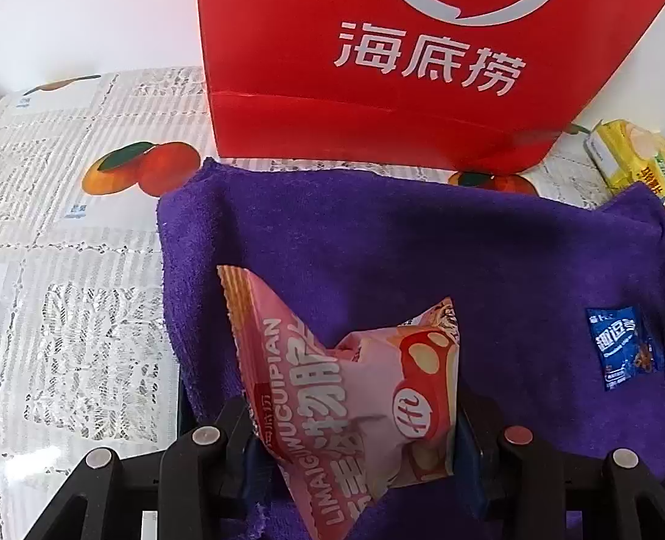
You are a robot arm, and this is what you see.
From the viewpoint of this shot, is point (346, 405) under 1.5 in away? Answer yes or no. No
At what distance from the camera does point (138, 387) appear? A rough figure will do. It's roughly 6 in from the lens.
In terms of distance to the camera, which is greater: point (217, 186) or point (492, 422)? The farther one is point (217, 186).
what is distance of point (364, 117) to the camera
A rough figure will do. Somewhere near 8 in.
camera to point (492, 142) distance pls
A rough figure will do. Approximately 8 in.
What is the distance between point (348, 251) and point (138, 387), measured point to point? A rough figure will do. Looks like 5 in.
the depth at point (348, 251)? A rough figure will do. That's 7 in.
